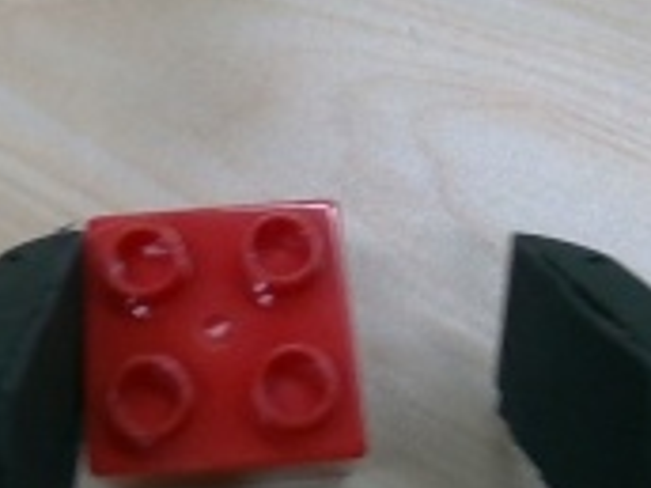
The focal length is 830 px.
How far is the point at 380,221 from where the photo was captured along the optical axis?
124 millimetres

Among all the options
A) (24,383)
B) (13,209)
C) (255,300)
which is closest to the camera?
(24,383)

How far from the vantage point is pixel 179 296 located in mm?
86

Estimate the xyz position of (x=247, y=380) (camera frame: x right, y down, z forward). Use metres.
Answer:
(-0.008, 0.014, 0.084)

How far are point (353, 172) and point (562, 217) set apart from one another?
0.031 m

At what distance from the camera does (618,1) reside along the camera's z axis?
0.467ft

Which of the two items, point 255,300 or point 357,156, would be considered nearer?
point 255,300

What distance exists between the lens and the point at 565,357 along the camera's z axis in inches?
3.23

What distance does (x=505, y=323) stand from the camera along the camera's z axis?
95 mm

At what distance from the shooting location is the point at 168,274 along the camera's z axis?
85 millimetres

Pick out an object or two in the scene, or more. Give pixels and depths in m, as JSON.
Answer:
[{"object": "red block", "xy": [221, 342], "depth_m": 0.085}]

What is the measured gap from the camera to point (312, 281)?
88mm

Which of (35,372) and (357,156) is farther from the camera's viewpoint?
(357,156)

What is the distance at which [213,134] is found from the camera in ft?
0.419

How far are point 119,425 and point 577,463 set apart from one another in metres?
0.044

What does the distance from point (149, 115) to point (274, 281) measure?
55 millimetres

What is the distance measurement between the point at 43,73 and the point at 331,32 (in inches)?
1.88

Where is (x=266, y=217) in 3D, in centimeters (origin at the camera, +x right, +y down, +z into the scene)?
(-0.7, -0.3, 8.8)
